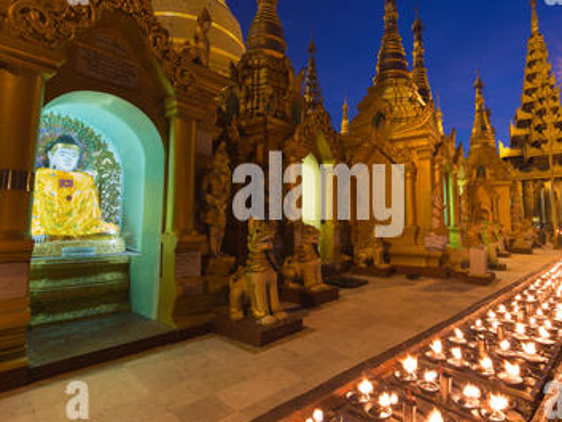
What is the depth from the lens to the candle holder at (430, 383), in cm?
240.4
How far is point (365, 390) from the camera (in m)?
2.22
